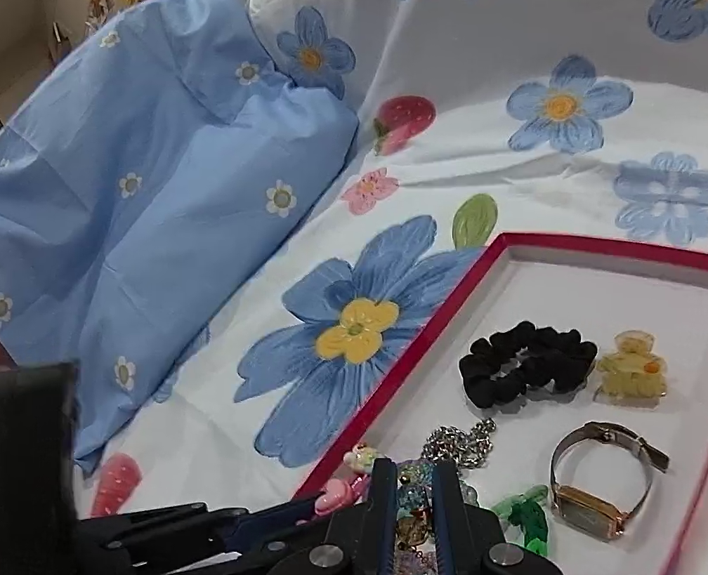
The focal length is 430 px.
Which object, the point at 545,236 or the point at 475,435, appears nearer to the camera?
the point at 475,435

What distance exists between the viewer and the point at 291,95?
66.3 cm

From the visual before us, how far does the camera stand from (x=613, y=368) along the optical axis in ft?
0.671

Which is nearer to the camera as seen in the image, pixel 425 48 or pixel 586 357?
pixel 586 357

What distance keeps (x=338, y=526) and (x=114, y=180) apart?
740 mm

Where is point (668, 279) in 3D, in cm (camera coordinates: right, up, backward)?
(21.9, 1.5, -24.7)

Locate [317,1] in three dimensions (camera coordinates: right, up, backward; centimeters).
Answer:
(-6.8, 43.4, -54.4)

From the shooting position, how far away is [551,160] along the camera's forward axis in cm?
38.4

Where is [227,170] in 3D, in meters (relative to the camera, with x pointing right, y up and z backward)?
(-0.184, 0.172, -0.590)

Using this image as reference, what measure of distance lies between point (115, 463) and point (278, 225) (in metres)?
0.373

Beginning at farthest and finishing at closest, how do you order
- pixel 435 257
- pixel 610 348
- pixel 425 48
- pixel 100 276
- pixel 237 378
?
pixel 100 276, pixel 425 48, pixel 237 378, pixel 435 257, pixel 610 348

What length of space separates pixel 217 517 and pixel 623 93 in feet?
1.598

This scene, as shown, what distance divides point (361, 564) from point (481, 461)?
0.595 ft

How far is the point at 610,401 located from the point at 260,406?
0.968ft

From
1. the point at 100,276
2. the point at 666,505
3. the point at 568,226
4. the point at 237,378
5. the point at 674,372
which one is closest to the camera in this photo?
the point at 666,505

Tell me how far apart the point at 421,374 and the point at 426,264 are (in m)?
0.134

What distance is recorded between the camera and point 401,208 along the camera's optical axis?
1.641 ft

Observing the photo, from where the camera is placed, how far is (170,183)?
0.647 meters

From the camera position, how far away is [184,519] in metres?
0.174

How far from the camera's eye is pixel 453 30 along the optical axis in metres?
0.450

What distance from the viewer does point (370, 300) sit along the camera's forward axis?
0.416 meters

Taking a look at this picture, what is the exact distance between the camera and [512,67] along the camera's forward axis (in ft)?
1.431

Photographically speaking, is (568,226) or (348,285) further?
(348,285)
